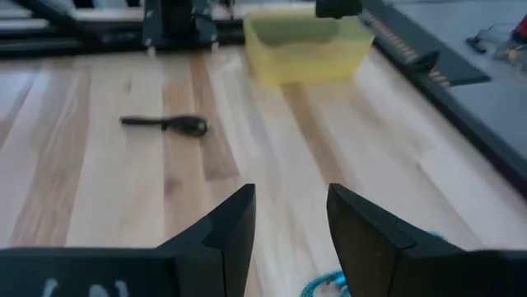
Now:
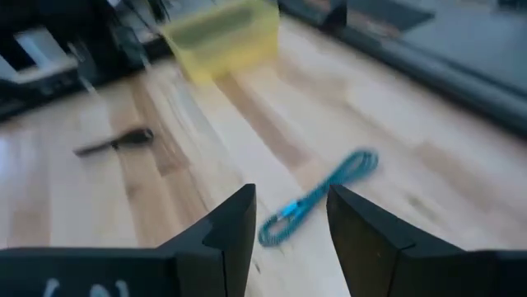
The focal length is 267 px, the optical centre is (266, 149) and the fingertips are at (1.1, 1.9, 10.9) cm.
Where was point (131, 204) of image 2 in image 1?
[166, 201]
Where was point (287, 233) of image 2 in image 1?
out of view
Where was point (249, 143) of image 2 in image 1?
[306, 172]
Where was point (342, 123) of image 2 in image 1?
[410, 184]
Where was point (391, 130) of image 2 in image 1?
[461, 213]
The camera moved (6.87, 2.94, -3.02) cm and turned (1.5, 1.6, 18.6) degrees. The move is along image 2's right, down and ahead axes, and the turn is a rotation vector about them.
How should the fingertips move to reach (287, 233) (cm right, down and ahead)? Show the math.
Match in image 1: out of view, so can't triangulate
Estimated depth ≈ 25.5 cm
Right of the camera = (x - centre x) × depth / focal length = (287 - 266) × 25.5 / 267 = 2.0 cm
Down from the camera = (y - centre y) × depth / focal length = (233 - 149) × 25.5 / 267 = 8.0 cm
From the fingertips = (right, down, depth) - fingertips = (2.0, 8.0, 25.5) - (1.1, 1.9, 10.9) = (0.9, 6.1, 14.6) cm
Between the fingers? no
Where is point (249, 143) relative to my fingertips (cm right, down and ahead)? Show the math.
Match in image 1: (306, 172)
Lens distortion: small
Without the rotation = (306, 172) rotated by (-1.5, -1.6, -18.6) degrees = (305, 166)
Disparity in x = 305 - 249 = 56 px
Pixels from centre = 305 - 266 = 39 px
Depth = (focal length × move right - pixels from centre × move ahead) / disparity = (267 × 6.87 - 39 × (-3.02)) / 56 = (1834.29 - (-117.78)) / 56 = 1952.07 / 56 = 34.9 cm
Right of the camera = (x - centre x) × depth / focal length = (249 - 266) × 34.9 / 267 = -2.2 cm
Down from the camera = (y - centre y) × depth / focal length = (143 - 149) × 34.9 / 267 = -0.8 cm
From the fingertips = (right, down, depth) - fingertips = (-2.2, -0.8, 34.9) - (1.1, 1.9, 10.9) = (-3.3, -2.7, 24.0) cm
Between the fingers? no
